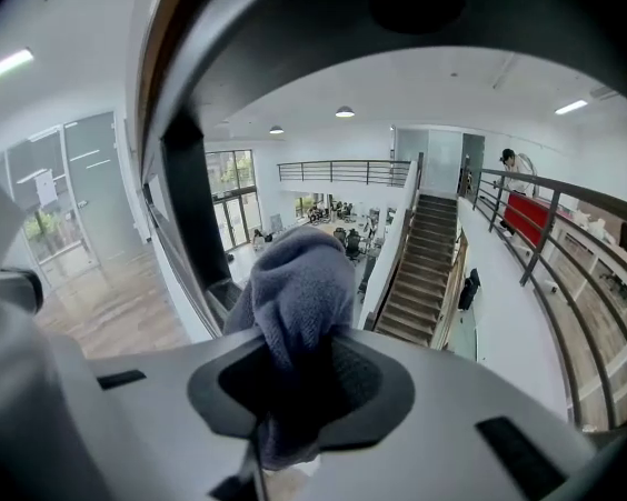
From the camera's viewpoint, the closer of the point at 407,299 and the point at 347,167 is the point at 407,299.
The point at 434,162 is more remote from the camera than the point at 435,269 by 1.78 metres.
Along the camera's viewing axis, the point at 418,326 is 3.30 metres out.
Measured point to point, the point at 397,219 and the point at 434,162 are 5.01 metres apart.
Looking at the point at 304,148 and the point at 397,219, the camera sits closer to the point at 397,219.
